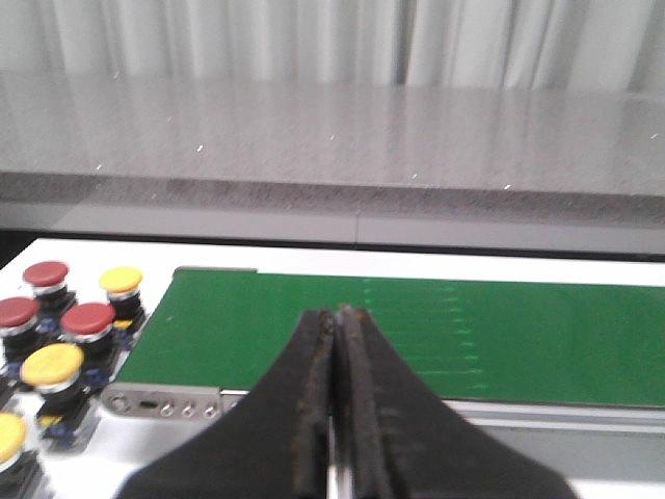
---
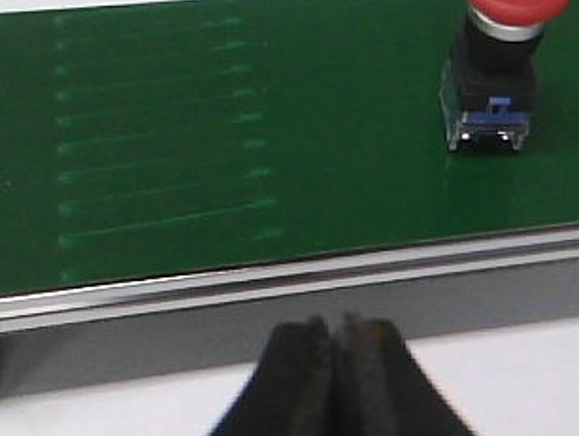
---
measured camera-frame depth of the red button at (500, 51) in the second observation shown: 32.2 centimetres
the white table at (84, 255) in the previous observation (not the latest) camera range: 63.0 centimetres
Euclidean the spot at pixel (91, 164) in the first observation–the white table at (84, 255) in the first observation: 11.2 centimetres
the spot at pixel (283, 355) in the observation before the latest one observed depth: 9.6 centimetres
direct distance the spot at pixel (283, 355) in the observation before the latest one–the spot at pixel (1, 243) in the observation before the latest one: 72.6 centimetres
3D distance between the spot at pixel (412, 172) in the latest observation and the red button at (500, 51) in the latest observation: 6.1 centimetres
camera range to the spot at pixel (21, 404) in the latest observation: 37.3 centimetres
